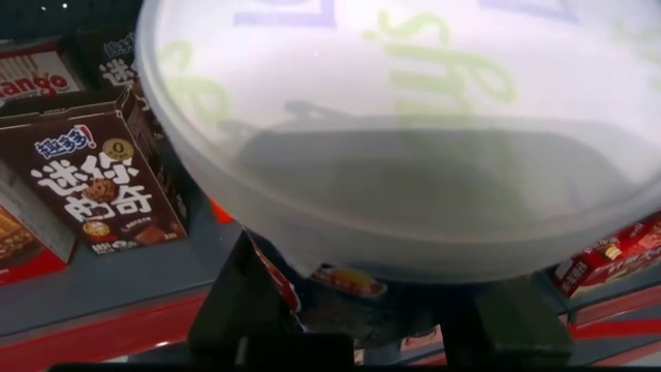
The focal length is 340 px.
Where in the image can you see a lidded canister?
(414,123)

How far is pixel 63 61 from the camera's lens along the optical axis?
1.175 ft

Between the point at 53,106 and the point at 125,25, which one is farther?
the point at 125,25

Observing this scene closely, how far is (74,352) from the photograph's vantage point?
293mm

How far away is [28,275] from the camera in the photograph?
314 mm

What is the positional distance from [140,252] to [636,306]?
2.956 ft

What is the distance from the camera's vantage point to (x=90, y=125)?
0.24 m

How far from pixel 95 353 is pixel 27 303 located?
7.6 centimetres

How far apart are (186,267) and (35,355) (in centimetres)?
13.7

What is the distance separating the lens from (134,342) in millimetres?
300

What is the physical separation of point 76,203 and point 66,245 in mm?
72

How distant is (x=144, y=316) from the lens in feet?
0.97

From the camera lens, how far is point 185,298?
0.989 ft

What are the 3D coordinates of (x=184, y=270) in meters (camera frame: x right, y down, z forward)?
(-0.137, 0.074, 0.316)

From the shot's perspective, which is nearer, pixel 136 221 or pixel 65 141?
pixel 65 141

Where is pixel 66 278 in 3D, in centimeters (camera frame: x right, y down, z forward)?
(-24.8, 8.2, 31.5)

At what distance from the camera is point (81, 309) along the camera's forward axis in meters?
0.29
